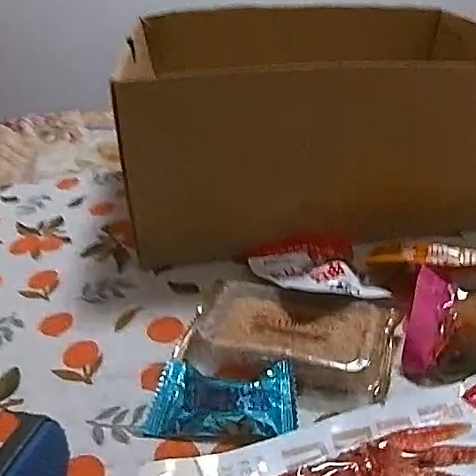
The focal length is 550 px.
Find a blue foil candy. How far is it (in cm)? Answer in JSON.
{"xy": [194, 404], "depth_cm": 22.9}
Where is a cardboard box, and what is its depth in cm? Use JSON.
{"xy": [263, 125], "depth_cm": 29.1}
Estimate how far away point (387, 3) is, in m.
2.067
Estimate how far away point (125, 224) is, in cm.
38.0
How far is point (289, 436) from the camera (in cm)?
21.2
